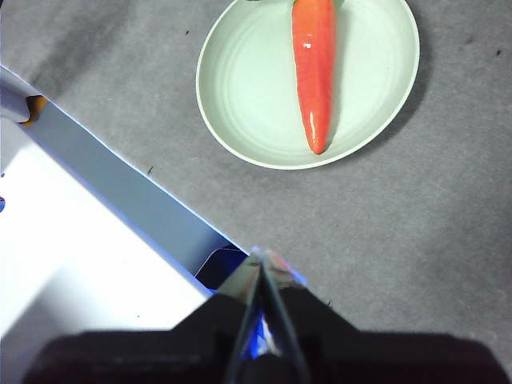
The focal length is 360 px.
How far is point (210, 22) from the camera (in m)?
0.394
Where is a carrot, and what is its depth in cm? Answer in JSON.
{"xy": [313, 69], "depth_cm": 30.6}
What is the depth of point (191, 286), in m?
0.333
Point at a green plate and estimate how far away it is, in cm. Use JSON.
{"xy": [248, 88], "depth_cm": 35.9}
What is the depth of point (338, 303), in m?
0.288
